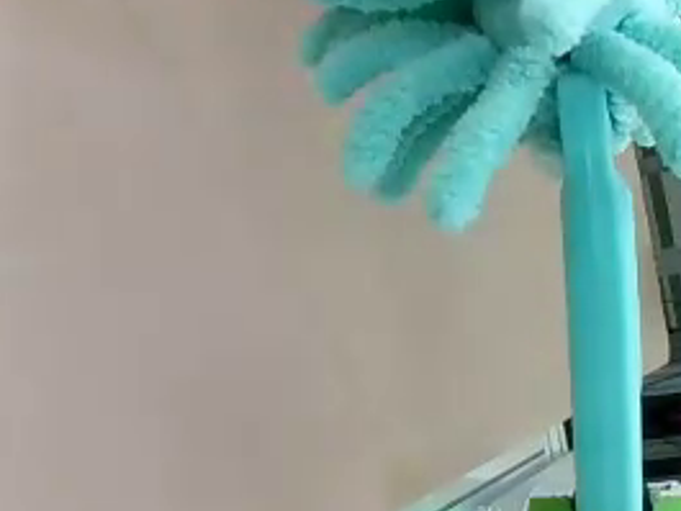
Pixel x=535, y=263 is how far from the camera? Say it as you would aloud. eighty-seven centimetres
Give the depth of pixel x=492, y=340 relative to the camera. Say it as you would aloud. seventy-nine centimetres
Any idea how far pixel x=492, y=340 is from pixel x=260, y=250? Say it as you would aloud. twenty-eight centimetres
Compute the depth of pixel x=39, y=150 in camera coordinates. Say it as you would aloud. forty-seven centimetres
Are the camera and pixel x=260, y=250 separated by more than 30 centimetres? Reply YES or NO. YES
